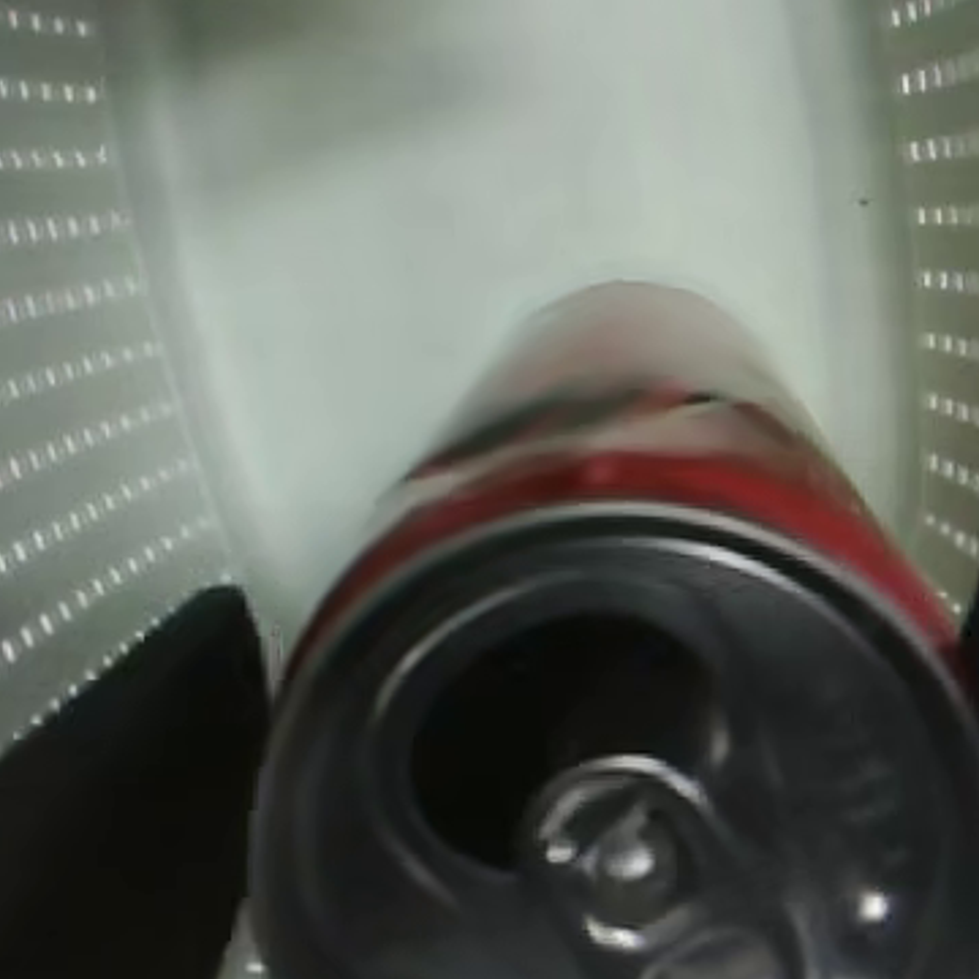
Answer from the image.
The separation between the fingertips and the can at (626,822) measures 3 centimeters.
